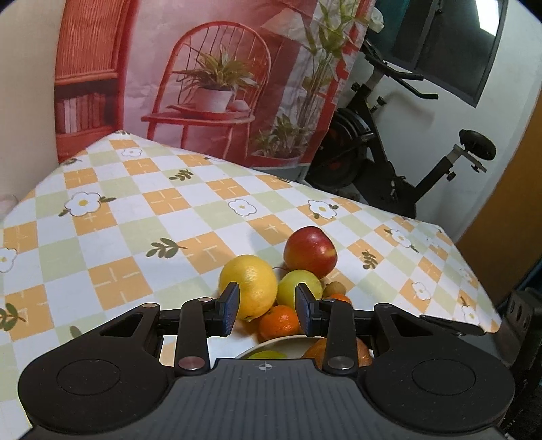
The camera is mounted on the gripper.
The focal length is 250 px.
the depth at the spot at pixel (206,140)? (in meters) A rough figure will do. Maybe 0.87 meters.
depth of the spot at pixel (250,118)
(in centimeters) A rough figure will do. 93 centimeters, roughly.
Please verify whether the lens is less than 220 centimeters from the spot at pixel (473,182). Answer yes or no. Yes
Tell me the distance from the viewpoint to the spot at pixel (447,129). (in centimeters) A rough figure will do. Close to 106 centimeters.
